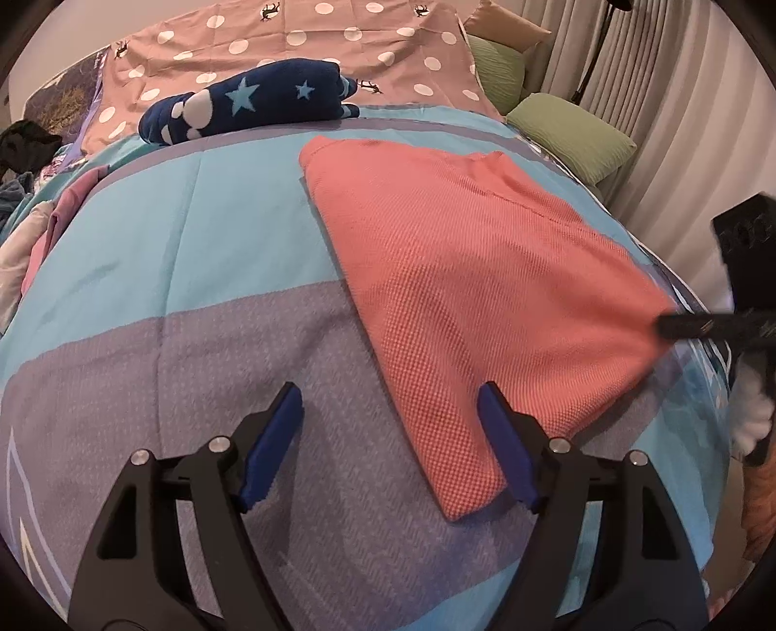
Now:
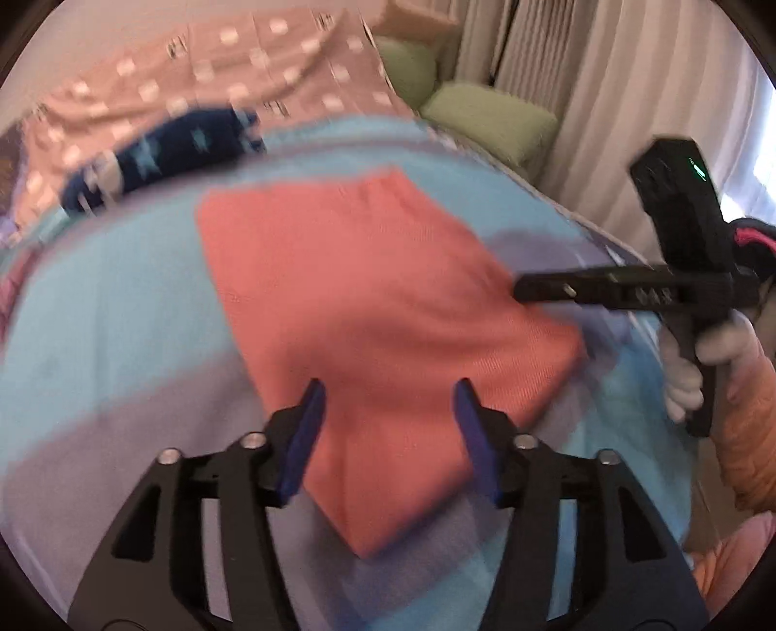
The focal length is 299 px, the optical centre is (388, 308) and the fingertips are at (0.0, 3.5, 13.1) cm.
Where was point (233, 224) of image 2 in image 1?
[343, 167]
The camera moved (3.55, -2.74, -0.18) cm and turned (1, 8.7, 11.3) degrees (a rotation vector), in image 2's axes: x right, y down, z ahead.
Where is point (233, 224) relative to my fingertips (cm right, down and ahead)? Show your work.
In image 1: (343, 167)
Lens distortion: significant, but it mostly cancels in the depth
Without the rotation = (343, 167) rotated by (-1, -8.7, -11.3) degrees = (268, 184)
Parallax in y = 184 - 224 = -40 px
Pixels from centre = 184 - 308 = -124 px
Depth = (focal length * move down - pixels from centre * move ahead) / parallax = (299 * (-2.74) - (-124) * (-0.18)) / (-40) = (-819.26 - 22.32) / (-40) = -841.58 / (-40) = 21.0 cm
Right of the camera ≈ -12.4 cm
Down from the camera ≈ -6.7 cm
From the fingertips = (right, down, depth) - fingertips = (-12.4, -6.7, 21.0) - (0.0, 3.5, 13.1) = (-12.4, -10.2, 7.9) cm
Is that point where the fingertips would close? no
